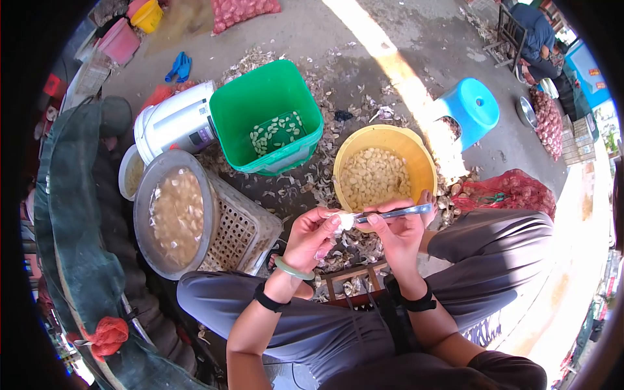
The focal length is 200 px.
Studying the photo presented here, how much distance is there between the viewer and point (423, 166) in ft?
2.26

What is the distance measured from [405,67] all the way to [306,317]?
1.28 metres

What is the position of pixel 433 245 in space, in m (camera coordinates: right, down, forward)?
(0.287, 0.105, 0.466)

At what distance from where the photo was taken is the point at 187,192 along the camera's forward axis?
0.50 m

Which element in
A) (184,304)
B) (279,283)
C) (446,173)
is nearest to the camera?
(279,283)

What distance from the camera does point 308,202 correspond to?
824 mm

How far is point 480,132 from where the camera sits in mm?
616

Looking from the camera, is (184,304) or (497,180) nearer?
(184,304)

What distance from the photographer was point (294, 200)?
829mm

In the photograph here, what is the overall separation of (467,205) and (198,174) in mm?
970

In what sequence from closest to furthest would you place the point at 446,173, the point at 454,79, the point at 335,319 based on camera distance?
the point at 335,319 → the point at 446,173 → the point at 454,79

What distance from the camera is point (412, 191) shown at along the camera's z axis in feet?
2.58

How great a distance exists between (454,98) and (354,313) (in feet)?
2.91

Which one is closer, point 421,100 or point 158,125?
point 158,125

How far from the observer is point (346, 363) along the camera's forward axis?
32.5cm

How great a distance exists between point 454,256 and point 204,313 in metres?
0.59

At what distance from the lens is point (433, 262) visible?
813mm

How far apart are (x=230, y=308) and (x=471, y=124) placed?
3.361 ft

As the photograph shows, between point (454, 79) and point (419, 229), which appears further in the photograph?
point (454, 79)

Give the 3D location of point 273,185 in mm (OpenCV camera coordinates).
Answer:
(-223, -86, 834)

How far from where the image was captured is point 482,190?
2.336ft

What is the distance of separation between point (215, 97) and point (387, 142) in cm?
63.9

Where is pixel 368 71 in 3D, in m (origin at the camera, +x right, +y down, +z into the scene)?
(0.233, -0.726, 0.887)
